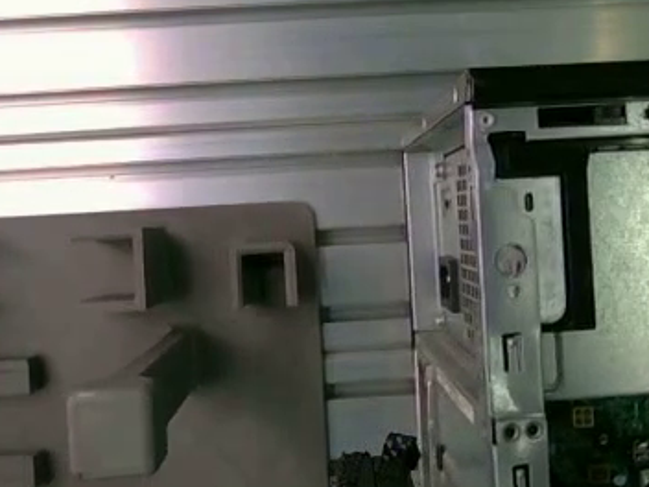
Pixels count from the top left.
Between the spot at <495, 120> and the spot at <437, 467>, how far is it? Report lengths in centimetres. 16.7 cm
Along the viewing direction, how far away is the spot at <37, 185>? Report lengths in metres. 0.380 m
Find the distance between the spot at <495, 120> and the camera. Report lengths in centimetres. 21.4 cm
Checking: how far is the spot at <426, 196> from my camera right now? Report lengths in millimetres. 371 mm
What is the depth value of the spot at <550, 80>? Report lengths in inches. 8.3 in
